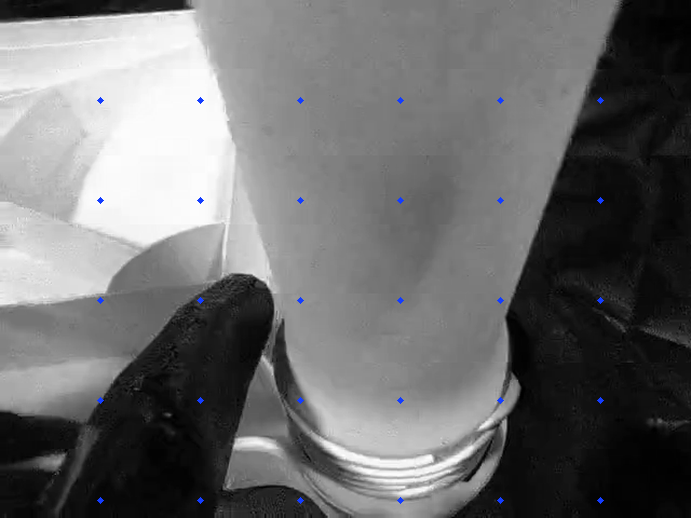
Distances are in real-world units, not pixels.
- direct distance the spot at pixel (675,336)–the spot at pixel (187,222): 24 centimeters.
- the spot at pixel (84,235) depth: 21 centimeters.
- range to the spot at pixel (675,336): 18 centimeters.
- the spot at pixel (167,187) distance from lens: 26 centimeters.
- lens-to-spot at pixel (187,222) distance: 23 centimeters.
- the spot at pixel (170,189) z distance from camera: 26 centimeters.
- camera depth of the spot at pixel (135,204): 25 centimeters.
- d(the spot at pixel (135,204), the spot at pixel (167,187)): 2 centimeters.
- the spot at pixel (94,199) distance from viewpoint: 25 centimeters.
